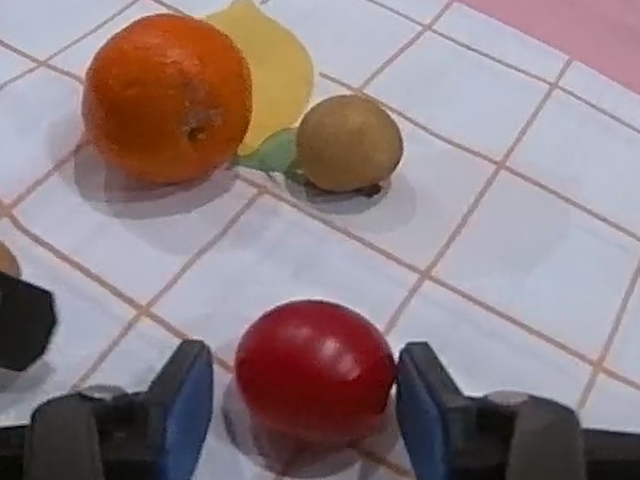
In terms of actual size, which is smaller: the brown fruit @ 346,139 or the orange @ 168,91? Answer: brown fruit
Which is it in the photo: is the red tomato @ 316,369 to the left or to the right of the orange @ 168,91? Answer: right
If the red tomato @ 316,369 were pushed to the brown fruit @ 346,139, would it move closer to the viewer or farther from the viewer? Answer: farther
Moving the orange @ 168,91 toward the brown fruit @ 346,139: is that a move to the left or to the right in this view? Answer: right
Which is it in the photo: is the red tomato @ 316,369 up or down from the brown fruit @ 346,139? Answer: down
The direction from the orange @ 168,91 to the red tomato @ 316,369 in the image: down or up? Answer: down
